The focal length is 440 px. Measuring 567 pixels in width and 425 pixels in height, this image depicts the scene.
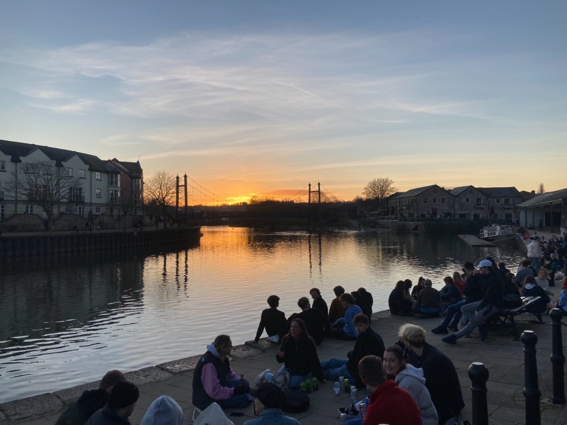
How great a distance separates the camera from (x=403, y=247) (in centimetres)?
5266

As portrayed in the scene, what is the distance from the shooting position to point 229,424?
13.8ft

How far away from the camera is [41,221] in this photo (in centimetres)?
5681

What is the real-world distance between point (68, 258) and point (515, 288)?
41.5 meters

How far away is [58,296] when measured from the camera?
78.1 feet

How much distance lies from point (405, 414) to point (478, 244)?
51.0m

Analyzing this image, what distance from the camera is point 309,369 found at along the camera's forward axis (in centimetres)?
691

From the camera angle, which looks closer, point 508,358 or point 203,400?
point 203,400

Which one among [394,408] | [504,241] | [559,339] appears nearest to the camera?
[394,408]

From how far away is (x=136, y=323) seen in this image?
17438 mm

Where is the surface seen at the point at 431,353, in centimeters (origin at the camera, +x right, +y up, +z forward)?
(169, -161, 503)

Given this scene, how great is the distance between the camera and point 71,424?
3.97 metres

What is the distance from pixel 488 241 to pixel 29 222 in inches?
2241

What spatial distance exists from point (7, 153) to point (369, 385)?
229 ft

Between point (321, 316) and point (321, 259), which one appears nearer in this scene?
point (321, 316)

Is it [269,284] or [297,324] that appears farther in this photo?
[269,284]

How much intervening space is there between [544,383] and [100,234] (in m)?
51.3

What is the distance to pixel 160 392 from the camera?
720 cm

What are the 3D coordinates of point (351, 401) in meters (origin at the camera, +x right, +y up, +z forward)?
(0.99, -2.75, 6.41)

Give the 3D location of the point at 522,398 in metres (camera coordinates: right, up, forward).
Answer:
(3.35, -2.60, 6.16)

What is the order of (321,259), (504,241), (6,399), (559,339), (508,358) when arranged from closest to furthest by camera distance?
(559,339)
(508,358)
(6,399)
(321,259)
(504,241)

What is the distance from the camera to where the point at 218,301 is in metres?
21.2

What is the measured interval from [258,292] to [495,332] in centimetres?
1486
